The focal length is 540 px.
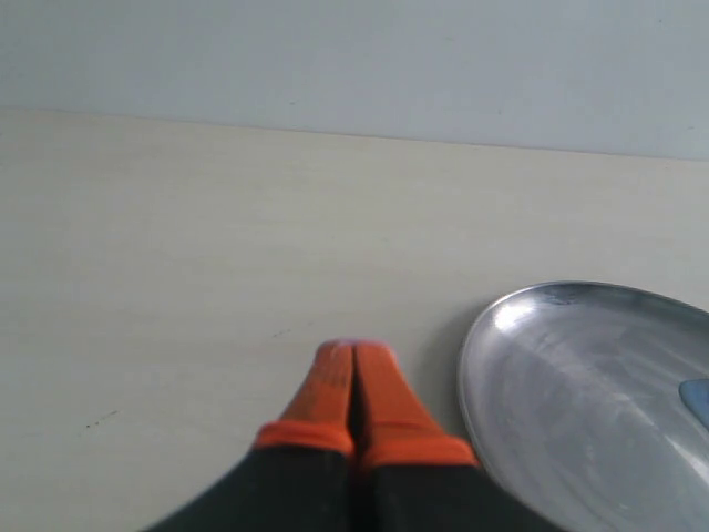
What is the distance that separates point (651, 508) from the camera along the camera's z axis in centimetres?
29.5

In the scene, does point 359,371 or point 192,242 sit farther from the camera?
point 192,242

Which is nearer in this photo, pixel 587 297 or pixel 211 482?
pixel 211 482

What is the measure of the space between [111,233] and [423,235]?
10.62 inches

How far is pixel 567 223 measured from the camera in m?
0.54

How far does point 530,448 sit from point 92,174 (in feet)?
1.49

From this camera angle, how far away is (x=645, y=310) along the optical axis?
16.68 inches

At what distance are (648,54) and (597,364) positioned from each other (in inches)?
16.61

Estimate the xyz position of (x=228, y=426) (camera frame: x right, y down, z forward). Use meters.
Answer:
(-0.071, 0.106, 0.314)

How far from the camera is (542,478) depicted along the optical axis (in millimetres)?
302

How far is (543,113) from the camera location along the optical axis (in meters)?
0.67

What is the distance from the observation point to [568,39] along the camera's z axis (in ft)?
2.02

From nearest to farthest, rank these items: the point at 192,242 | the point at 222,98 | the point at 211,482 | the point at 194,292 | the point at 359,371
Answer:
the point at 359,371
the point at 211,482
the point at 194,292
the point at 192,242
the point at 222,98

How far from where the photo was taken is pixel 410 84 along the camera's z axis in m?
0.64

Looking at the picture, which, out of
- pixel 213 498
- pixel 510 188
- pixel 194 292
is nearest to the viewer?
pixel 213 498

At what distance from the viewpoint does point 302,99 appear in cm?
64.9

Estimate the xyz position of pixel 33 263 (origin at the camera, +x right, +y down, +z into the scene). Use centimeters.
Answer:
(-24.1, 1.6, 41.6)

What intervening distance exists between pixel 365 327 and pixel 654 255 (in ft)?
0.98

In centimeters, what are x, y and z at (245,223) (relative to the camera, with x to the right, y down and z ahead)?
(-9.6, -1.6, 48.9)

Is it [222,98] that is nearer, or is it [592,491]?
[592,491]

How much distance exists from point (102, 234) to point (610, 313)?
0.41 metres

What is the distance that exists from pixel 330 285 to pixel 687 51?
1.677 feet

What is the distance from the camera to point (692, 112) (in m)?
0.67
